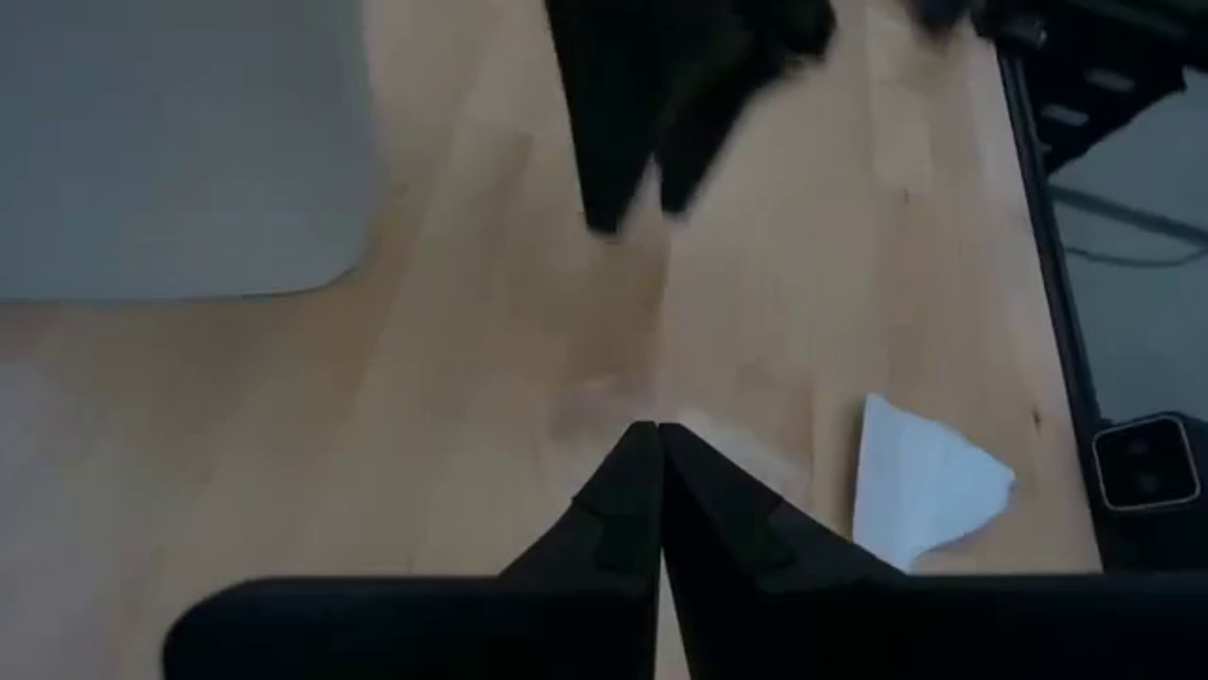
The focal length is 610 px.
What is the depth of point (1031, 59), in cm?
53.5
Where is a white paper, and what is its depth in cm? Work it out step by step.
Pixel: (933, 484)
Edge pixels: (859, 468), (982, 526)
Span in the image = √((982 - 859)² + (526 - 468)²) = 136 px
True span ≈ 6.6 cm
Depth = focal length · true span / span in the image = 610 · 6.6 / 136 = 29.6 cm
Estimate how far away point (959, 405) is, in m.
0.325
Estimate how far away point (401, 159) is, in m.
0.316
